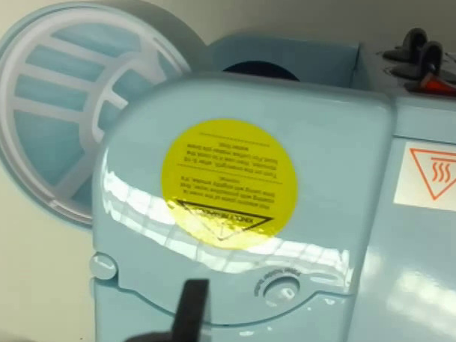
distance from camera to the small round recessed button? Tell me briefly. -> Looks like 278mm.
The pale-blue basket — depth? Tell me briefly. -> 312mm or so.
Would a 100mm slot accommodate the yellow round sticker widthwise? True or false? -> true
